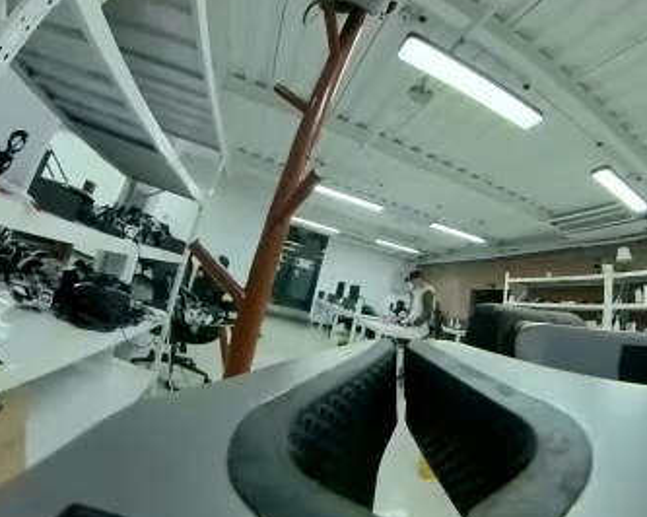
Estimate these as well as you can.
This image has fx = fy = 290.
(1) Which is further off, point [490, 160] or point [408, 193]?
Solution: Point [408, 193].
(2) How far away from the viewer does point [408, 236] sit (centimetres)? Round it.
Solution: Approx. 495cm.
(3) Say the depth of point [344, 117]. In centimetres, please. Round it.
Solution: Approx. 304cm.
(4) Which has the lower depth value, point [504, 177] or point [323, 304]?
Solution: Point [504, 177].
